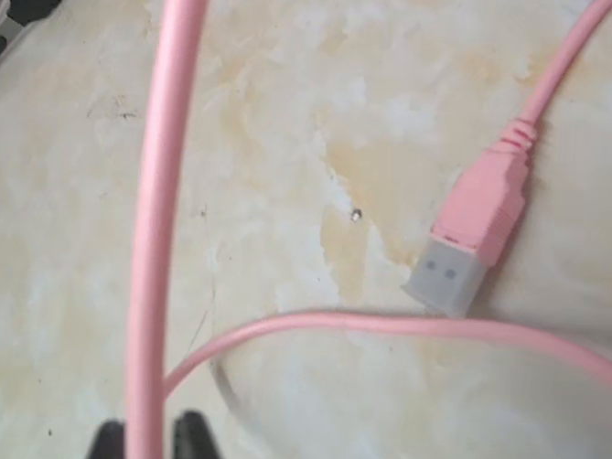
farthest of pixel 220,170 and pixel 571,276 = Pixel 220,170.
farthest of pixel 296,336 and pixel 229,42 = Pixel 229,42.
farthest of pixel 260,386 and pixel 281,114 = Pixel 281,114.
lens-to-pixel 220,271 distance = 22.5 cm.
pixel 229,42 → pixel 260,386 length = 13.8 cm.
dist pixel 571,276 to pixel 220,271 = 10.8 cm.
direct distance pixel 296,336–pixel 220,170 = 7.2 cm.
